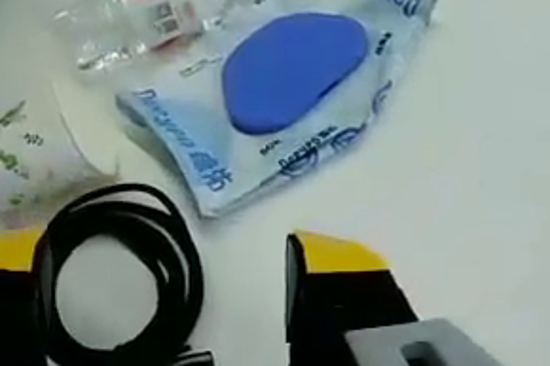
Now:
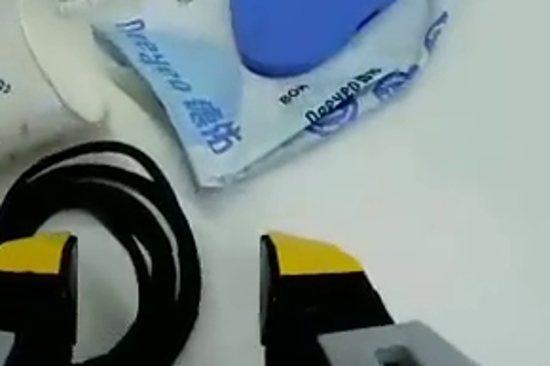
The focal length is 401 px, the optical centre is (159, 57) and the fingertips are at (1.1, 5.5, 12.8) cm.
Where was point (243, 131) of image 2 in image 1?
[233, 175]
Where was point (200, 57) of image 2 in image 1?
[199, 119]
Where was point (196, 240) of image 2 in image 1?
[200, 256]
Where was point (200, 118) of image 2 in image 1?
[201, 166]
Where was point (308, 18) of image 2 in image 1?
[282, 89]
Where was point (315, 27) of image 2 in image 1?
[287, 96]
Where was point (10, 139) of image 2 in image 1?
[38, 181]
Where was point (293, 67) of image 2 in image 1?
[270, 126]
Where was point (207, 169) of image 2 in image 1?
[207, 203]
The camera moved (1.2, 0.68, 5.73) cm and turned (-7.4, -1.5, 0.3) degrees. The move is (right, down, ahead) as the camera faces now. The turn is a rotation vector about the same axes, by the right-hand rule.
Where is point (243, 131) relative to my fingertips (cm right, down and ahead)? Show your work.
In image 1: (233, 175)
Lens distortion: too large to triangulate
Estimated depth ≈ 15.3 cm
Right of the camera = (x - centre x) * depth / focal length = (243 - 159) * 15.3 / 401 = 3.2 cm
Down from the camera = (y - centre y) * depth / focal length = (131 - 57) * 15.3 / 401 = 2.8 cm
From the fingertips = (right, down, depth) - fingertips = (3.2, 2.8, 15.3) - (1.1, 5.5, 12.8) = (2.1, -2.7, 2.5) cm
Between the fingers? no
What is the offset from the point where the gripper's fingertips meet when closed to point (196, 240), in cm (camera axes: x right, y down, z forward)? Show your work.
In image 1: (200, 256)
Lens distortion: too large to triangulate
Estimated depth ≈ 14.2 cm
Right of the camera ≈ 1.4 cm
Down from the camera ≈ 7.0 cm
From the fingertips = (right, down, depth) - fingertips = (1.4, 7.0, 14.2) - (1.1, 5.5, 12.8) = (0.3, 1.5, 1.4) cm
Between the fingers? maybe
